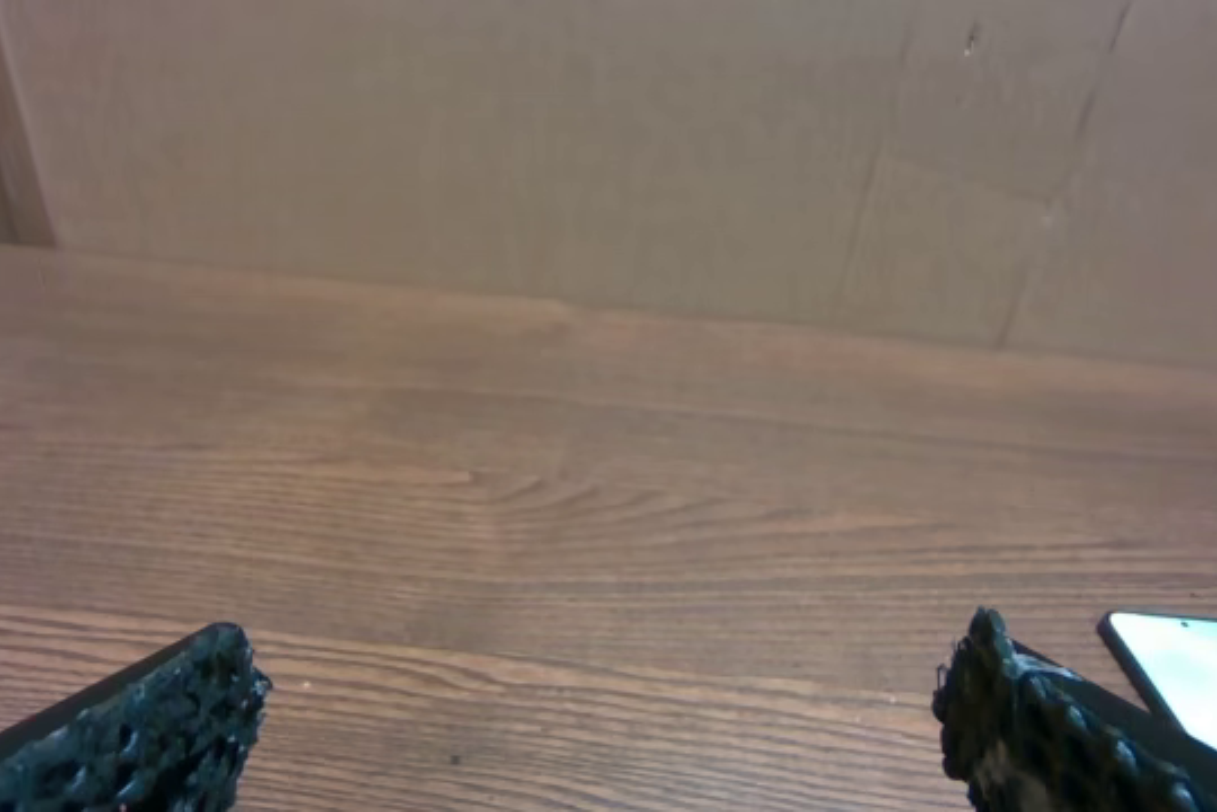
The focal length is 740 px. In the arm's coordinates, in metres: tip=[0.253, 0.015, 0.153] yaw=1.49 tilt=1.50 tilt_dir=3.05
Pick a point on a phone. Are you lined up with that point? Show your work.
Phone: pixel (1215, 677)
Where the gripper would land, going straight down: below the image
Offset right in the image ~ 0.276 m
Offset up in the image ~ 0.146 m
Image right, in the arm's axes = (cos(yaw), sin(yaw)) = (cos(1.49), sin(1.49)) = (0.081, 0.997)
Image up, in the arm's axes = (-sin(yaw), cos(yaw)) = (-0.997, 0.081)
Move = offset right * image right + offset up * image up = 0.276 * (0.081, 0.997) + 0.146 * (-0.997, 0.081) = (-0.123, 0.287) m
Goal = tip + move = (0.253, 0.015) + (-0.123, 0.287) = (0.130, 0.302) m
Length of the move = sqrt((-0.123)**2 + 0.287**2) = 0.312 m
Lined up (within 0.02 m)? 0.312 >= 0.02, so no
